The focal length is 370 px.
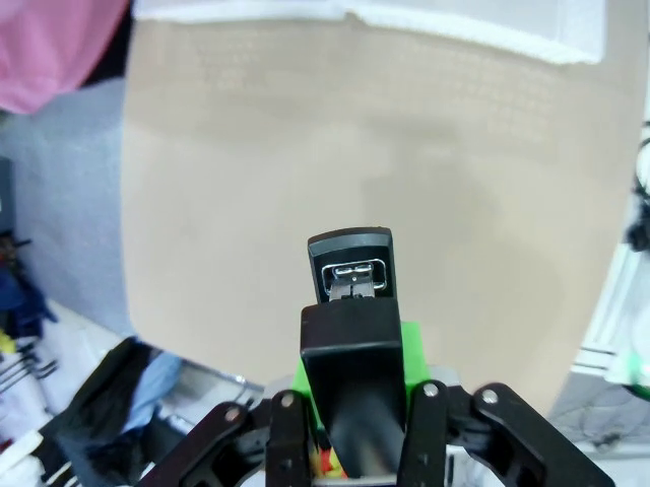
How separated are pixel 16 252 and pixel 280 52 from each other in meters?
2.808

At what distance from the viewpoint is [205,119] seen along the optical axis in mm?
377

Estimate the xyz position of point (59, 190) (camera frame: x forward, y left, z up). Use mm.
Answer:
(1710, 1530, 337)

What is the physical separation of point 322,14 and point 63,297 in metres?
2.457

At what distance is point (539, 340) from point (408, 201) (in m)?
0.212

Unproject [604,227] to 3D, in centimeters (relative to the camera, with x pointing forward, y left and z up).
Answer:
(29.8, -28.2, 2.1)

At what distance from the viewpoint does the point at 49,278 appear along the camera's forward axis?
1.971 m

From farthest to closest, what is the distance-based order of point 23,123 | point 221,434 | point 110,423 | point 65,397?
point 65,397, point 23,123, point 110,423, point 221,434

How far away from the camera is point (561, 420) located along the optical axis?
4.063 feet

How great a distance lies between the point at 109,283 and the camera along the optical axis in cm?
177.7

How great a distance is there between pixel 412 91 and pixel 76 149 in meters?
1.929

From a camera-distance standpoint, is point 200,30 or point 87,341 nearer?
point 200,30

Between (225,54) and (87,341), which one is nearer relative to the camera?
(225,54)

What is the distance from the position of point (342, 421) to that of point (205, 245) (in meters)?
0.356

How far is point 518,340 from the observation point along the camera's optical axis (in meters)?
0.355

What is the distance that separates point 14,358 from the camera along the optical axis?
219.7 centimetres

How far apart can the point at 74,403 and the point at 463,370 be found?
160.8 centimetres

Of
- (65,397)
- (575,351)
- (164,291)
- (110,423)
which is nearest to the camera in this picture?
(575,351)

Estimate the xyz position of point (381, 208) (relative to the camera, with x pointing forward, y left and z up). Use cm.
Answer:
(35.6, -5.4, 4.0)

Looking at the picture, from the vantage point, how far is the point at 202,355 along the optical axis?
475 millimetres

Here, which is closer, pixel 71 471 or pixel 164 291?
pixel 164 291

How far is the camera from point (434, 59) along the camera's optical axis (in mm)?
302

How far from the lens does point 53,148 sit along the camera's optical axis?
1.645 meters
